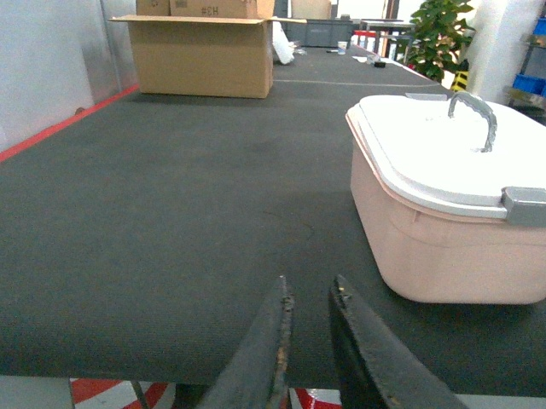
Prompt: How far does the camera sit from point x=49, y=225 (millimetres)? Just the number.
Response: 501

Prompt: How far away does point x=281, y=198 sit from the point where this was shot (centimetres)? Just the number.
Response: 58.7

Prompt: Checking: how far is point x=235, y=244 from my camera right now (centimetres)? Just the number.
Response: 47.2

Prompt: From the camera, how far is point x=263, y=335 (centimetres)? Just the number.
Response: 7.2

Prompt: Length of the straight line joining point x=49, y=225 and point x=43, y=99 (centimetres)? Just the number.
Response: 56.6

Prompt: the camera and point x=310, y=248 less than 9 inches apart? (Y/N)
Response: N

